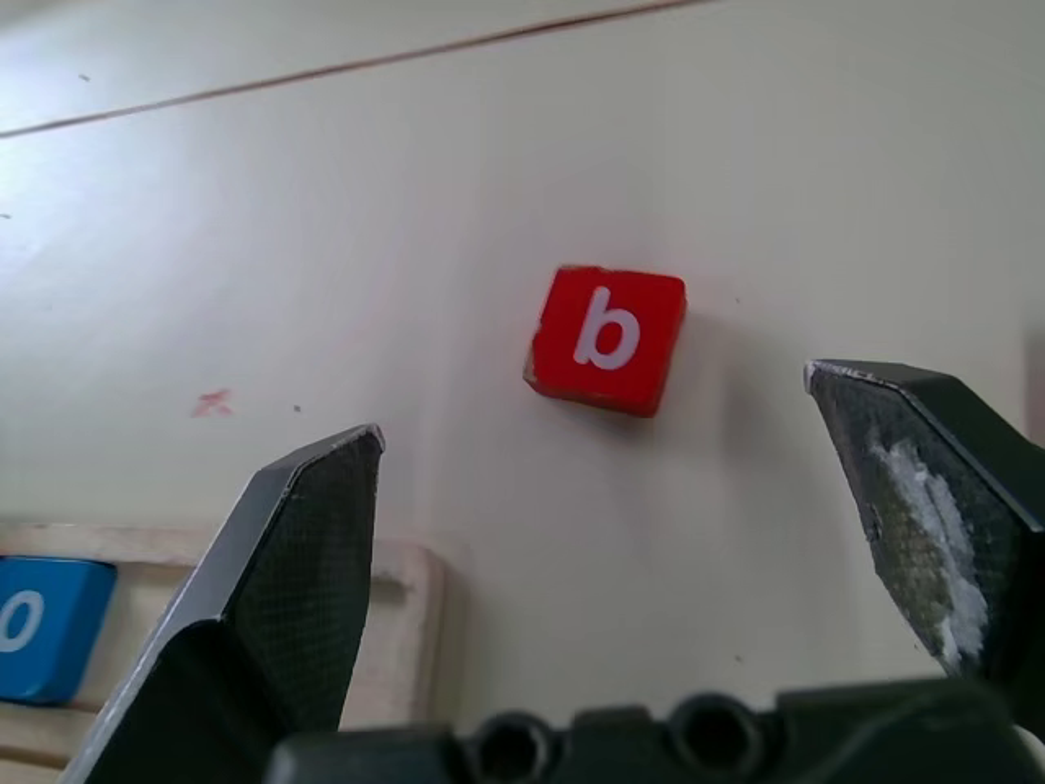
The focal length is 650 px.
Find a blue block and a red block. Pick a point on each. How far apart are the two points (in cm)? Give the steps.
Blue block: pixel (53, 596), depth ~ 15.0 cm
Red block: pixel (604, 342), depth ~ 13.4 cm
Gap across the image ~ 14.0 cm
Depth gap = 15.0 - 13.4 = 1.6 cm
Distance = sqrt(gap across the image**2 + depth gap**2) = sqrt(14.0**2 + 1.6**2) = 14.1 cm
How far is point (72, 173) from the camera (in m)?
0.23
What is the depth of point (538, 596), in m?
0.13
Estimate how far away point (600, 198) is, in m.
0.17
